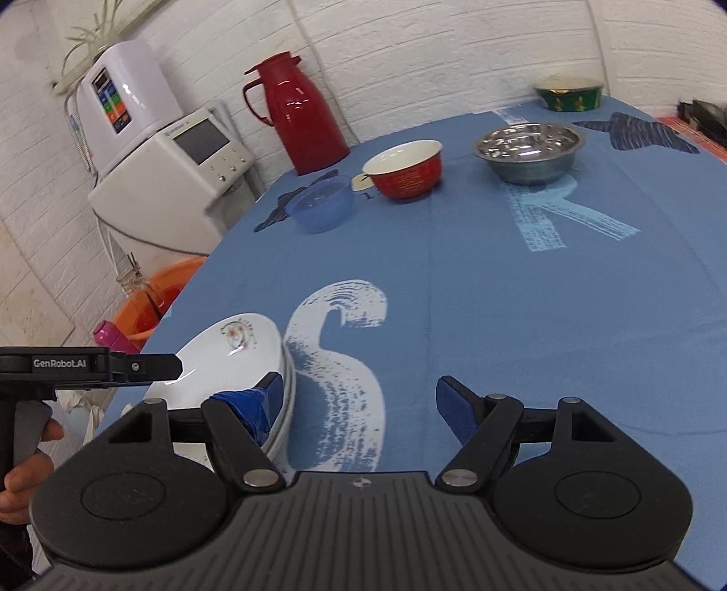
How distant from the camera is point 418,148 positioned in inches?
17.39

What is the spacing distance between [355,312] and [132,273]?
71.3 cm

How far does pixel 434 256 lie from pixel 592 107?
0.539 m

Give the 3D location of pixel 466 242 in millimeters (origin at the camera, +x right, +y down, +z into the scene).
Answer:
(101, -52, 317)

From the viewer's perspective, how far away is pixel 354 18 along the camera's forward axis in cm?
57.8

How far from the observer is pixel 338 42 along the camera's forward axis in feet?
2.050

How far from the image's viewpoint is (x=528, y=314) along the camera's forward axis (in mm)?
226

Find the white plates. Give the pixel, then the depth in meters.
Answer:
[236, 363], 0.260 meters

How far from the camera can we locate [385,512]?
4.7 centimetres

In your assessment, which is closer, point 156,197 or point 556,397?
point 556,397

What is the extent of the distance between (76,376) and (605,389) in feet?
1.002

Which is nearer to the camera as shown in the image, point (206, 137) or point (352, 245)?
point (352, 245)

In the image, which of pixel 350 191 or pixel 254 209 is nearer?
pixel 350 191

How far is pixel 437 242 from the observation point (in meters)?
0.337

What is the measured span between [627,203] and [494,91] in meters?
0.536

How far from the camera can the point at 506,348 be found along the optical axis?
8.43 inches

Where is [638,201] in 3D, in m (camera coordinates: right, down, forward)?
(0.288, -0.099, 0.257)

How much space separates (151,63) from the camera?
58.0 centimetres
